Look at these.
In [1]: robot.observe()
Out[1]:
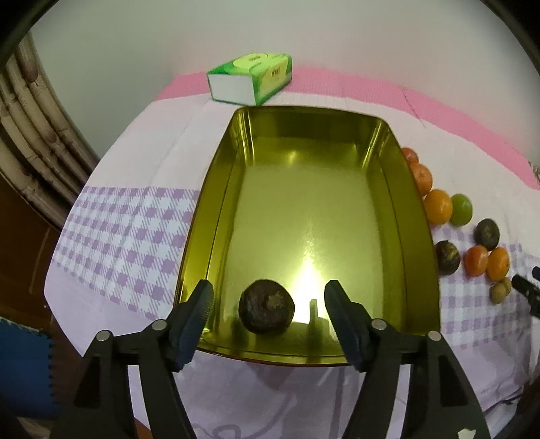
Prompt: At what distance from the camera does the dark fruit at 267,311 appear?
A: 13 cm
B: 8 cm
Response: A

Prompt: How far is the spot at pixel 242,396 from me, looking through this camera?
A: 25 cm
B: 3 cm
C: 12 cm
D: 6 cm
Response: C

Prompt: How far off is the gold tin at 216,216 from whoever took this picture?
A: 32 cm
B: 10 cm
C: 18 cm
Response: C

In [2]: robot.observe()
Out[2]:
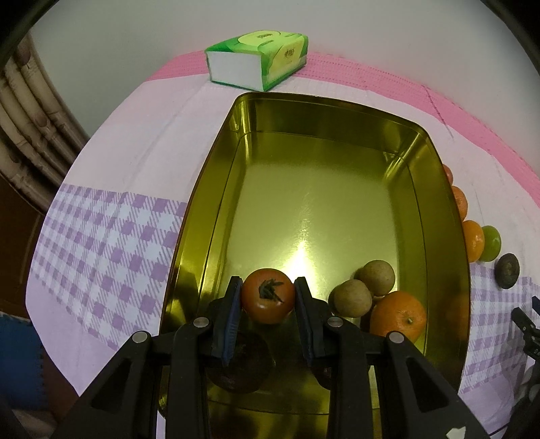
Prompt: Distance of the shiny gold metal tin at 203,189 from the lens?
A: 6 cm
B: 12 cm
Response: B

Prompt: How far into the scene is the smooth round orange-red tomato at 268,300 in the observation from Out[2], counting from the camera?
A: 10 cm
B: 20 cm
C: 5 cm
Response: A

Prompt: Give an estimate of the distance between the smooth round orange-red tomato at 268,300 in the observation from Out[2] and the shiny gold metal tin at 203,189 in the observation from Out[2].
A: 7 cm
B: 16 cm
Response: A

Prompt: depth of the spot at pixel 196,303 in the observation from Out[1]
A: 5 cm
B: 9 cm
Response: B

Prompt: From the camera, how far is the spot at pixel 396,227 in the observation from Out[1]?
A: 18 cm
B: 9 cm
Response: A

